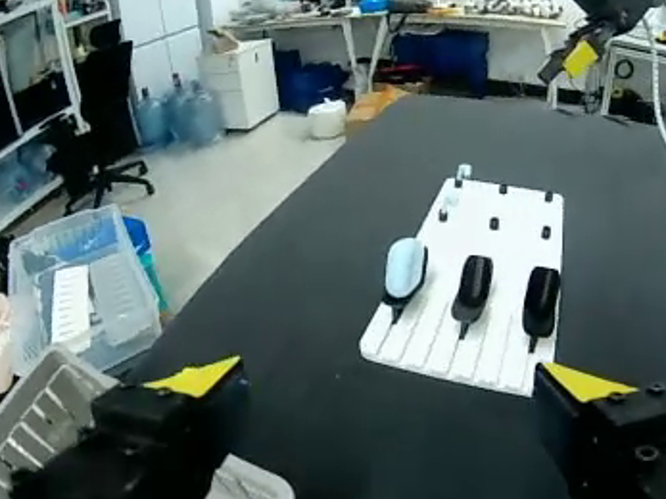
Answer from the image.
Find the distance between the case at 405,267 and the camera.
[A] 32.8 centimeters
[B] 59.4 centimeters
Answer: A
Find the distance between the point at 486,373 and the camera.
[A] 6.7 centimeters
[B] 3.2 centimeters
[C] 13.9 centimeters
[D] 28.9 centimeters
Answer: D
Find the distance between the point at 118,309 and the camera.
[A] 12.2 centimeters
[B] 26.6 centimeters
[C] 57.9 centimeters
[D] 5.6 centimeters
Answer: C
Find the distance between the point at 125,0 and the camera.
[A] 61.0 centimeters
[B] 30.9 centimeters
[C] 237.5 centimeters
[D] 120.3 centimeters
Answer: C
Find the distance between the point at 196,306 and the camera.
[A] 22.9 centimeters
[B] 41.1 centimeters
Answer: B
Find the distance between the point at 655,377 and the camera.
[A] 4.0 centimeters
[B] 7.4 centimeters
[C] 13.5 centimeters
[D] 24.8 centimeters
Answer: D
